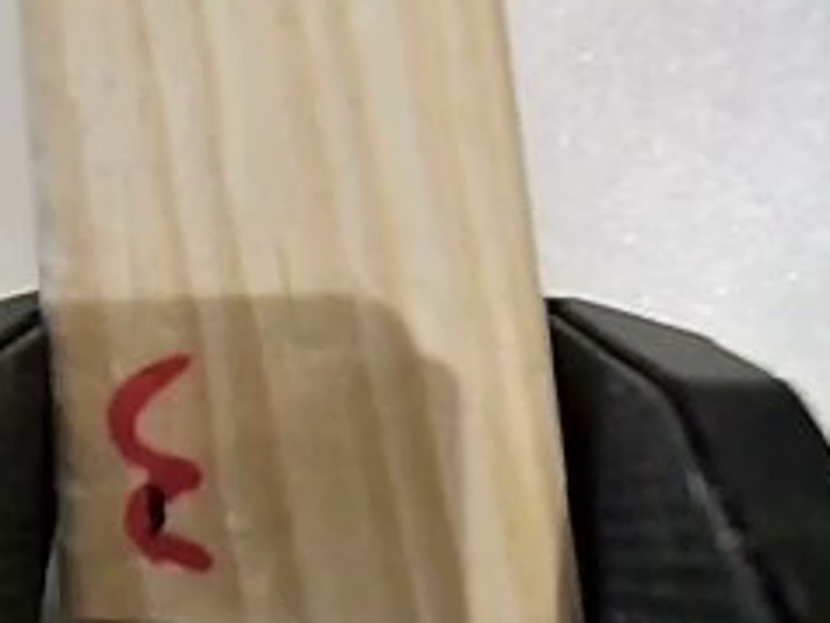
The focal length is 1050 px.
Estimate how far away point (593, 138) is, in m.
0.10
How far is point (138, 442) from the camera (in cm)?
8.6
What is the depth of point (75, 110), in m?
0.09
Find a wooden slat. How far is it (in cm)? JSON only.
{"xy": [323, 589], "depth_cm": 8.3}
